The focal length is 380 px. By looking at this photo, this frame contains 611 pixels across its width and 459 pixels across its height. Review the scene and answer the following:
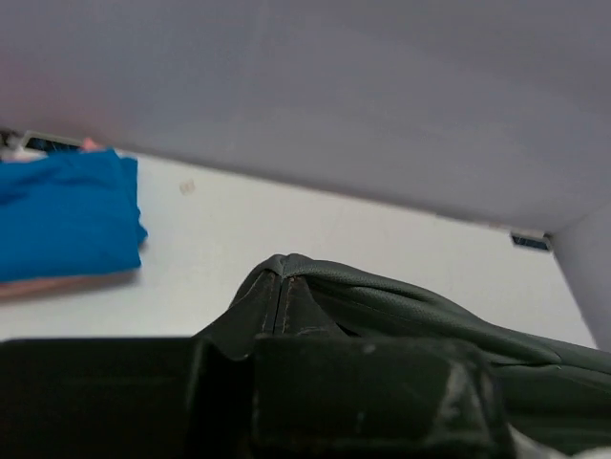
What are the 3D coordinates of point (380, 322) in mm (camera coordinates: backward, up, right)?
(-167, -40, 37)

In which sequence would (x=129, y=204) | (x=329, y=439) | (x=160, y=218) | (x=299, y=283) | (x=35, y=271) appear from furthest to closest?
1. (x=160, y=218)
2. (x=129, y=204)
3. (x=35, y=271)
4. (x=299, y=283)
5. (x=329, y=439)

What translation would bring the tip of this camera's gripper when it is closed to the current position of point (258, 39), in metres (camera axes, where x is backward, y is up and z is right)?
(-0.354, 0.278, -0.049)

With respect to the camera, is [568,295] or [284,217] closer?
[284,217]

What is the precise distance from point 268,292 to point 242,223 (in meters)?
0.542

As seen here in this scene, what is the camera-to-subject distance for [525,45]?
52.1cm

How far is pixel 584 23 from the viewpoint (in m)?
0.500

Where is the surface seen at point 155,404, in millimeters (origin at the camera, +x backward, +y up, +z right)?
(-32, -14, -12)

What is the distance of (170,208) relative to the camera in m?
0.617

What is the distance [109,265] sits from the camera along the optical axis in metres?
0.473

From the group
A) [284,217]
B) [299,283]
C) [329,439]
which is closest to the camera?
[329,439]

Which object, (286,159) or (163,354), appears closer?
(163,354)

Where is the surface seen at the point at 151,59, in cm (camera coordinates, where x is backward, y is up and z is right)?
(-52.2, 24.3, -20.7)

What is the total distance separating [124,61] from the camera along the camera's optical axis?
52.3 cm

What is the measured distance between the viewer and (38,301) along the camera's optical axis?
0.477m

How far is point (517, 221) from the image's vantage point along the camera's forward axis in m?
0.872

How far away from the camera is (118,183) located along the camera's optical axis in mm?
519

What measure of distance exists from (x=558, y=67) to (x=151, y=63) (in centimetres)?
59.5

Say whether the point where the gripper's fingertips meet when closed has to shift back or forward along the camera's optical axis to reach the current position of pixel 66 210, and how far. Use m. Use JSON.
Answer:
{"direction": "forward", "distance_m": 0.323}

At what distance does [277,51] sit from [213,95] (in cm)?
12.2

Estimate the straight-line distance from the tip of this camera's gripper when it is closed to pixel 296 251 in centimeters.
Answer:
49.9

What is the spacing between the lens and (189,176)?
66.6 centimetres

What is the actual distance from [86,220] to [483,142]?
0.648 metres

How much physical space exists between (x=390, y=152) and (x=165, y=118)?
392mm

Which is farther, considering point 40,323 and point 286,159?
point 286,159

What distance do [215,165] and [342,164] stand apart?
0.773ft

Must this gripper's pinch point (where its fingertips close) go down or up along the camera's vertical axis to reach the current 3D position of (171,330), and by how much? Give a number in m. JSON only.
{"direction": "down", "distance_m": 0.116}
